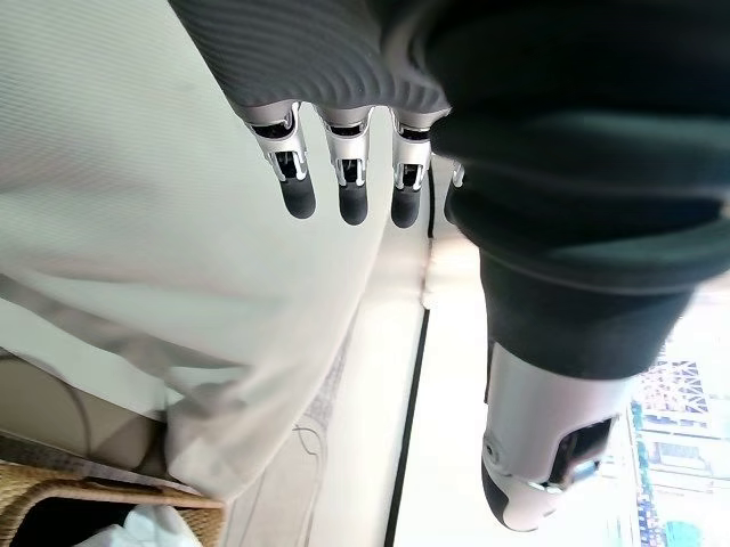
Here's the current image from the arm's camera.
The surface at [519, 266]: more than 0.037 m from the lens or not? Return JSON.
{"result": true}
The surface at [298, 341]: more than 0.6 m from the lens or not? Return JSON.
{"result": false}
The surface at [91, 287]: more than 0.1 m from the lens or not? Return JSON.
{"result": true}
The surface at [298, 205]: more than 0.1 m from the lens or not? Return JSON.
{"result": true}
The surface at [228, 482]: more than 0.2 m from the lens or not? Return JSON.
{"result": true}
The surface at [234, 470]: more than 0.8 m from the lens or not? Return JSON.
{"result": false}
